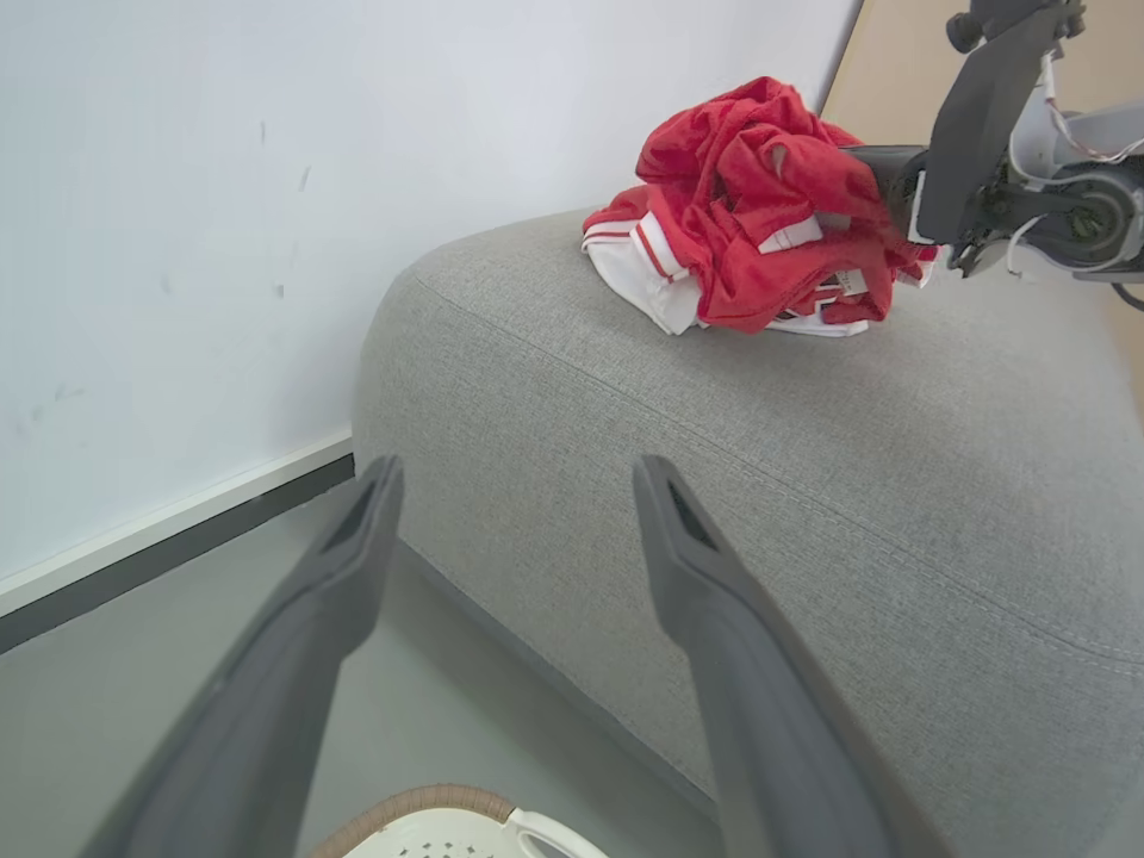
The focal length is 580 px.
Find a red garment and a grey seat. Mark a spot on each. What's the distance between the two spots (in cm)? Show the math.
Red garment: pixel (744, 168), depth ~ 31.8 cm
Grey seat: pixel (913, 457), depth ~ 30.4 cm
Difference across the image ~ 18.2 cm
Depth difference = 31.8 - 30.4 = 1.4 cm
Distance = sqrt(difference across the image**2 + depth difference**2) = sqrt(18.2**2 + 1.4**2) = 18.3 cm
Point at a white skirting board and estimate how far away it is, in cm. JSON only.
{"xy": [61, 567], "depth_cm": 45.9}
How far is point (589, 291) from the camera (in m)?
0.396
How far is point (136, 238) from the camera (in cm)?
40.0
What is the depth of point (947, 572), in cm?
27.2
